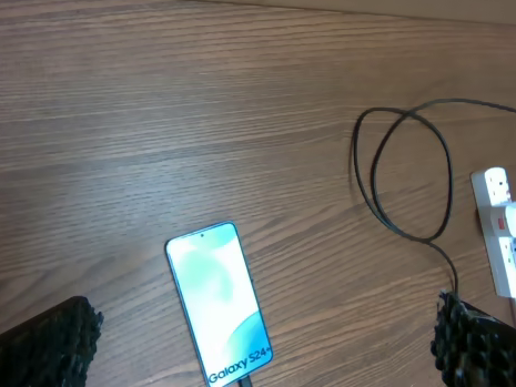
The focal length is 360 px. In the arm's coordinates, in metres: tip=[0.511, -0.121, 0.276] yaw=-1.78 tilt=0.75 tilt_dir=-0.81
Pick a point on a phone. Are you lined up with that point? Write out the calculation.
Phone: pixel (205, 254)
Going straight down, the gripper lands at: (130, 258)
Offset right in the image ≈ 0.071 m
Offset up in the image ≈ 0.004 m
Image right, in the arm's axes = (cos(yaw), sin(yaw)) = (cos(-1.78), sin(-1.78)) = (-0.208, -0.978)
Image up, in the arm's axes = (-sin(yaw), cos(yaw)) = (0.978, -0.208)
Move = offset right × image right + offset up × image up = 0.071 × (-0.208, -0.978) + 0.004 × (0.978, -0.208) = (-0.011, -0.070) m
Target = tip + move = (0.511, -0.121) + (-0.011, -0.070) = (0.500, -0.191) m
Distance to move = √((-0.011)² + (-0.070)²) = 0.071 m
Lined up (within 0.02 m)? 0.071 ≥ 0.02, so no
